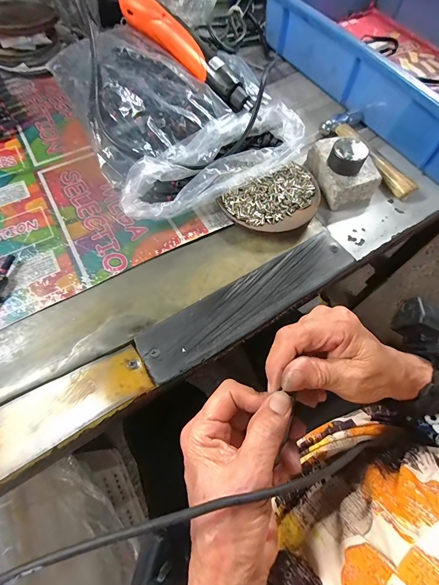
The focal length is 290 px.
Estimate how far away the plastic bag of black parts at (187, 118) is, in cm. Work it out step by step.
Endpoints: (115, 27), (206, 205)
Physical size ~ 24.5 cm
Size in pixels = sqrt((206 - 115)**2 + (205 - 27)**2) = 200 px
Distance from the camera = focal length * physical size / size in pixels = 290 * 24.5 / 200 = 35.5 cm
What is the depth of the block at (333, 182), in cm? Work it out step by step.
Endpoints: (326, 138), (364, 204)
Physical size ~ 9.1 cm
Size in pixels = sqrt((364 - 326)**2 + (204 - 138)**2) = 76 px
Distance from the camera = focal length * physical size / size in pixels = 290 * 9.1 / 76 = 34.7 cm
